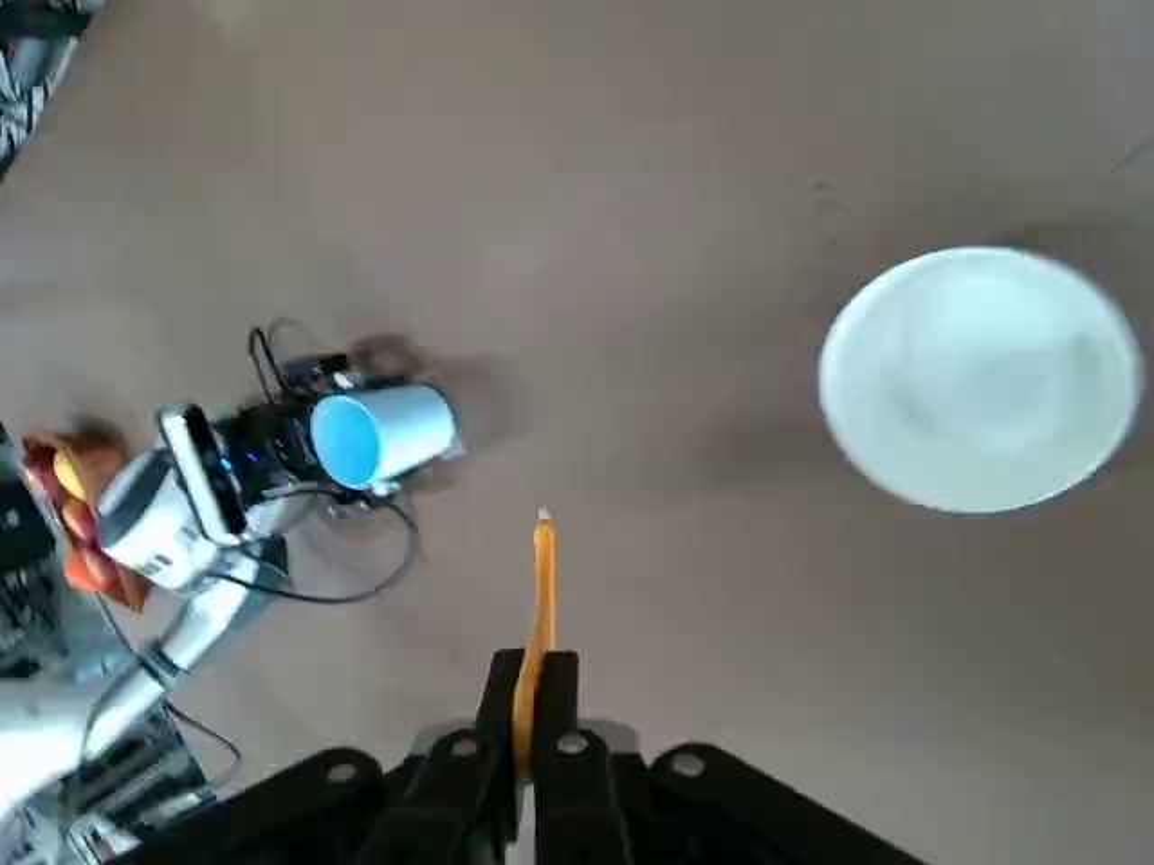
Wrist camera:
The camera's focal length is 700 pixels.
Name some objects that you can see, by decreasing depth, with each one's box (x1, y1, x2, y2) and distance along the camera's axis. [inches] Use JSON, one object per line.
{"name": "wooden fruit bowl", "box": [22, 429, 151, 611], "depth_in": 38.0}
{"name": "red fruit", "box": [22, 445, 67, 505], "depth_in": 37.6}
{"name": "yellow fruit", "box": [52, 451, 87, 503], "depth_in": 36.6}
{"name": "red fruit", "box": [61, 497, 97, 544], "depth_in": 35.1}
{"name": "red fruit", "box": [79, 548, 119, 591], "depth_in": 33.5}
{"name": "white plate", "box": [819, 247, 1143, 514], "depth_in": 12.9}

